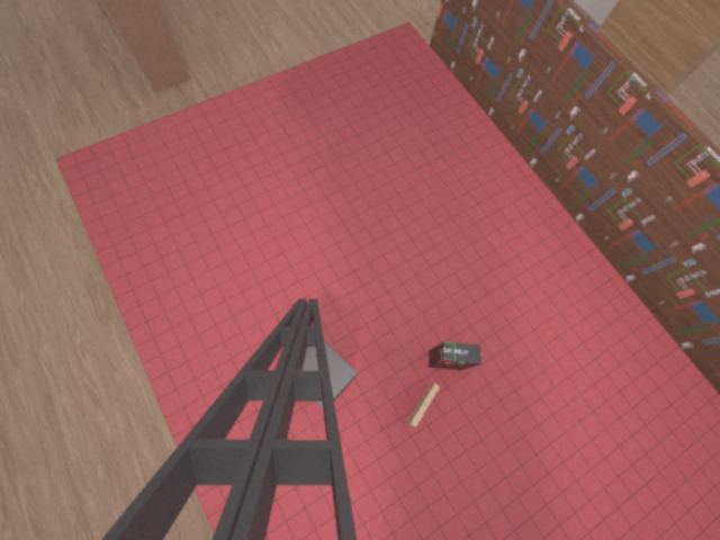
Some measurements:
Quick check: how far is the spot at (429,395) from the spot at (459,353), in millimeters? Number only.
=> 79
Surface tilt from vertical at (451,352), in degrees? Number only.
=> 90
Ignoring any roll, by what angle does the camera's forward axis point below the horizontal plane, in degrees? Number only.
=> 70
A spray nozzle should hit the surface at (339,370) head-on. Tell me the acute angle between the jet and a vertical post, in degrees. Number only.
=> 0
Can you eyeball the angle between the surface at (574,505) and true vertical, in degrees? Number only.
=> 90
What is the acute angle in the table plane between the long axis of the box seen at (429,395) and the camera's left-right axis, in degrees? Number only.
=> 55
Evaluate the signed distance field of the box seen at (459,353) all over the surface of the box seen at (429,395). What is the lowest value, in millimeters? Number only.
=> 26
